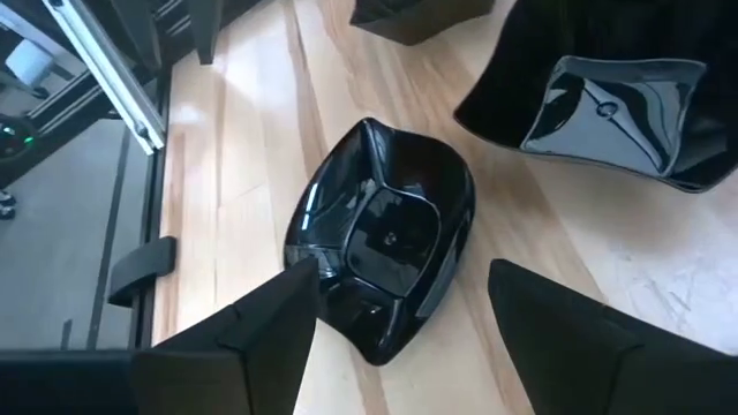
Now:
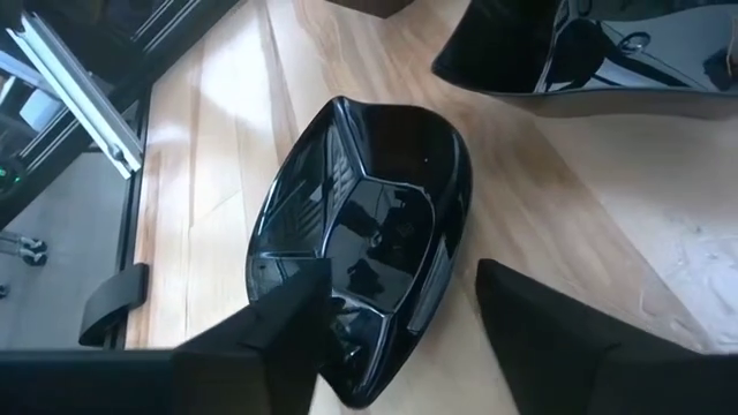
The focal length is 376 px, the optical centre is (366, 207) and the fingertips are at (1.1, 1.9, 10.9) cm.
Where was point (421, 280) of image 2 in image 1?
[432, 277]
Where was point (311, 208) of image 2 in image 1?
[346, 213]
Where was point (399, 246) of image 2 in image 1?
[410, 246]
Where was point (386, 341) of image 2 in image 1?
[398, 318]
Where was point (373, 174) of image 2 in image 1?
[392, 185]
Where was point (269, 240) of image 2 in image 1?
[316, 235]
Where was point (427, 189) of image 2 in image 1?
[437, 206]
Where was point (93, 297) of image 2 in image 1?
[120, 264]
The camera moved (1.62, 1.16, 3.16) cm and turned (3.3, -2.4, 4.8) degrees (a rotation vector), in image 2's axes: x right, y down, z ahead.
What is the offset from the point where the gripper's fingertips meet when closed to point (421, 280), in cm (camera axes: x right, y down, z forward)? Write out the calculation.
In image 1: (432, 277)
Lens distortion: small
Corrected for the turn = (432, 277) rotated by (-3.3, 2.4, -4.8) degrees = (456, 294)
Shift in x = 456 - 421 = 35 px
Pixels from centre = 456 - 366 = 90 px
Depth = (focal length * move right - pixels from centre * move ahead) / shift = (376 * 1.62 - 90 * 3.16) / 35 = (609.12 - 284.4) / 35 = 324.72 / 35 = 9.3 cm
Right of the camera = (x - centre x) * depth / focal length = (421 - 366) * 9.3 / 376 = 1.4 cm
Down from the camera = (y - centre y) * depth / focal length = (280 - 207) * 9.3 / 376 = 1.8 cm
Offset = (right, down, depth) - fingertips = (1.4, 1.8, 9.3) - (1.1, 1.9, 10.9) = (0.3, -0.1, -1.6) cm
Between the fingers? yes
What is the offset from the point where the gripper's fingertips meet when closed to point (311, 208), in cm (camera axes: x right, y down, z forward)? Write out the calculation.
In image 1: (346, 213)
Lens distortion: small
Corrected for the turn = (346, 213) rotated by (-3.3, 2.4, -4.8) degrees = (363, 236)
Shift in x = 363 - 311 = 52 px
Pixels from centre = 363 - 366 = -3 px
Depth = (focal length * move right - pixels from centre * move ahead) / shift = (376 * 1.62 - (-3) * 3.16) / 52 = (609.12 - (-9.48)) / 52 = 618.6 / 52 = 11.9 cm
Right of the camera = (x - centre x) * depth / focal length = (311 - 366) * 11.9 / 376 = -1.7 cm
Down from the camera = (y - centre y) * depth / focal length = (208 - 207) * 11.9 / 376 = 0.0 cm
Offset = (right, down, depth) - fingertips = (-1.7, 0.0, 11.9) - (1.1, 1.9, 10.9) = (-2.8, -1.9, 1.0) cm
Between the fingers? no
